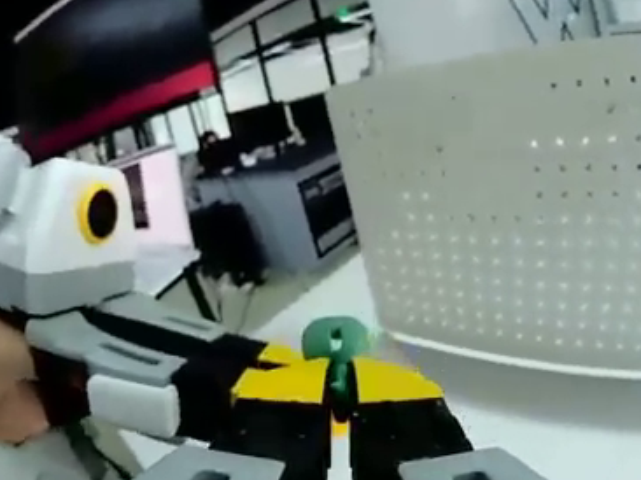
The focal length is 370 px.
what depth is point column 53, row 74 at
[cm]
~60.7 cm
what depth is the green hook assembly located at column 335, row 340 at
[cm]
~12.9 cm
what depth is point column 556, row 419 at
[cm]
~31.0 cm
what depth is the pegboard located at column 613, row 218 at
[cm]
~26.5 cm
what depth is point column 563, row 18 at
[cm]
~179.6 cm
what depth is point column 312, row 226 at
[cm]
~248.9 cm
